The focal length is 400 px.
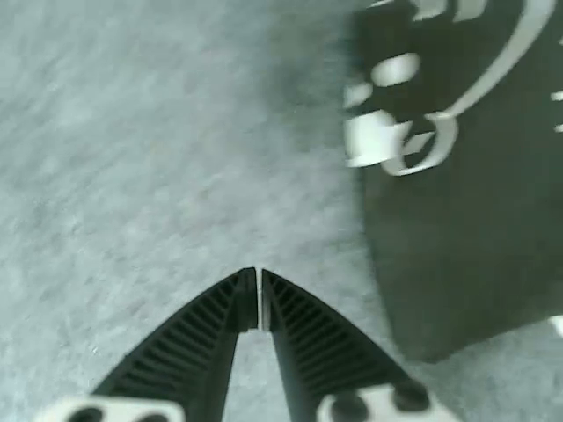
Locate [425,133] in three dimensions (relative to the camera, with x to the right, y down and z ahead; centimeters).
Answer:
(6.6, -3.6, 18.0)

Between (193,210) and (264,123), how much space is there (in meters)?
0.054

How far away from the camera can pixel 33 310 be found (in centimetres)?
20.9

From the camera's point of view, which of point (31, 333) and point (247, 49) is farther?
point (31, 333)

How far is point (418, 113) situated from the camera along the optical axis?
17.8cm

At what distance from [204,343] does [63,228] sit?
0.437 ft

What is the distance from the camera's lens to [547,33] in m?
0.166

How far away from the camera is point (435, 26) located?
0.547 feet

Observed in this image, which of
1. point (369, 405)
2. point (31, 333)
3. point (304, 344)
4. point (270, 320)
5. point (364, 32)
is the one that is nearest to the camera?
point (369, 405)

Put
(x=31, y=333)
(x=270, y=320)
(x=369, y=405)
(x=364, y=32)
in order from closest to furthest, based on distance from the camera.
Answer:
(x=369, y=405)
(x=270, y=320)
(x=364, y=32)
(x=31, y=333)

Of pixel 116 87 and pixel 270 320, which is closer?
pixel 270 320

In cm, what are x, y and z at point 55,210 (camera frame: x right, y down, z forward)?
(-10.8, -0.1, 19.1)

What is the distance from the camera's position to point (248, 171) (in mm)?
186

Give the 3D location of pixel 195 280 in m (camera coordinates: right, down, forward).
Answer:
(-0.044, 0.035, 0.203)

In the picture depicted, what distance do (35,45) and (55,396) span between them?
0.611 ft

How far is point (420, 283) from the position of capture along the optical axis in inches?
7.94

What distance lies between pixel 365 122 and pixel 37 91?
0.147 metres

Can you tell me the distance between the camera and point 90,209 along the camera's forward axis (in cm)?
19.2

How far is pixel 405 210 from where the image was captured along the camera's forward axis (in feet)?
0.628

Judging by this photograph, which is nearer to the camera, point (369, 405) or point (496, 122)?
point (369, 405)

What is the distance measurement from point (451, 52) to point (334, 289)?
0.122 m

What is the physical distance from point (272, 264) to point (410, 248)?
0.069 meters

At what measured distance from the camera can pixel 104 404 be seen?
72mm
